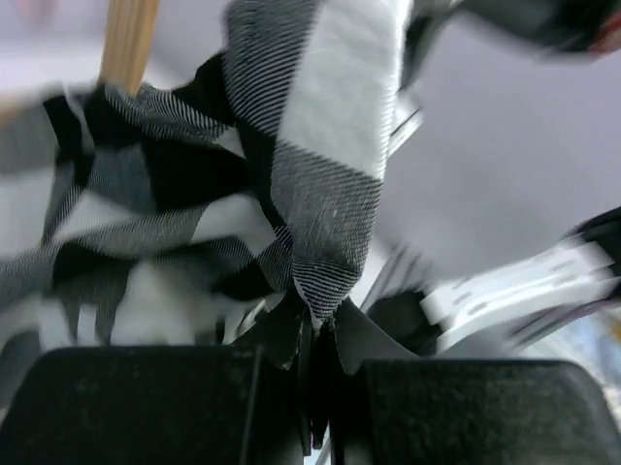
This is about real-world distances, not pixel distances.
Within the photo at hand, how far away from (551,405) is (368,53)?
0.287 ft

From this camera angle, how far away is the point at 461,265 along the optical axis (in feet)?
2.418

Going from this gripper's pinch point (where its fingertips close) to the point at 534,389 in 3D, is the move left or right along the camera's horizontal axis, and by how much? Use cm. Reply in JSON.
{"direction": "right", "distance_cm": 1.7}

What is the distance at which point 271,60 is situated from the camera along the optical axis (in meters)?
0.103

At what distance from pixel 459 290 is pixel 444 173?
29.2cm

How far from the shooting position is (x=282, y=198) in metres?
0.108

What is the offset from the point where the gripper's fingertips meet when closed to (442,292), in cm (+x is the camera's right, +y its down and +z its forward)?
(14.9, 5.0, 29.5)

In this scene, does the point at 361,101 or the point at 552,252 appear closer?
the point at 361,101

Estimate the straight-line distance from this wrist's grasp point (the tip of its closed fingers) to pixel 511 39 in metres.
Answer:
0.177

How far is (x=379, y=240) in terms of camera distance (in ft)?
2.579

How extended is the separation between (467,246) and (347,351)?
27.43 inches

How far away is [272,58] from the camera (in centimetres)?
10.3

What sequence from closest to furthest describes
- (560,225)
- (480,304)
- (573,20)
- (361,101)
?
(361,101), (573,20), (480,304), (560,225)

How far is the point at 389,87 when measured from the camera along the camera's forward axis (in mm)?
94

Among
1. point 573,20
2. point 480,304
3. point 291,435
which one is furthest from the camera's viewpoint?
point 480,304

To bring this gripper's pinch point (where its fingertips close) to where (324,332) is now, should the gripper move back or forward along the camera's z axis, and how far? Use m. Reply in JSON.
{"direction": "back", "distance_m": 0.059}

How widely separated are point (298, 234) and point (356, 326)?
3.0cm

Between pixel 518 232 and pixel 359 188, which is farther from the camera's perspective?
pixel 518 232

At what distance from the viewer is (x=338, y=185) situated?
0.100 meters

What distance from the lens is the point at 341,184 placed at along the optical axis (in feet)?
0.326

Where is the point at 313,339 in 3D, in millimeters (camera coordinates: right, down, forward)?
(0, 25, 89)

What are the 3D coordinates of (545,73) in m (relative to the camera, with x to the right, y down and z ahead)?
(0.334, -0.232, 0.543)

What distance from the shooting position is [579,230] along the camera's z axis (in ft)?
1.507

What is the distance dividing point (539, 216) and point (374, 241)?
0.305m

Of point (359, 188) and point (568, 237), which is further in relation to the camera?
point (568, 237)

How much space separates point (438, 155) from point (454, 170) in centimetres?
4.0

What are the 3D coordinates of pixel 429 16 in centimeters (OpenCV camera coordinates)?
(6.2, -11.7, 20.3)
